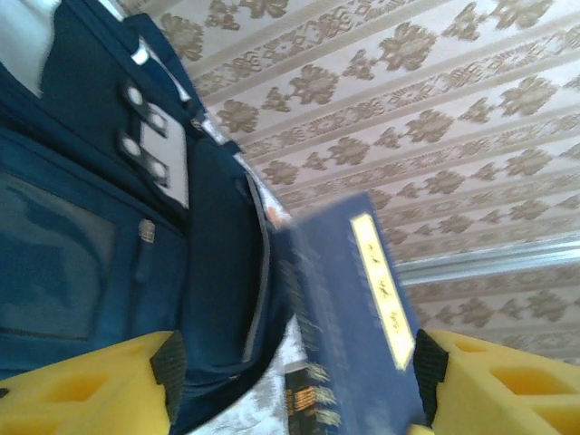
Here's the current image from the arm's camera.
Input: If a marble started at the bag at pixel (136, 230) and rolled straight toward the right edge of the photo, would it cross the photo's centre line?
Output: yes
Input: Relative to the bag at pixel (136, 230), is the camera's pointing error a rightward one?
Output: yes
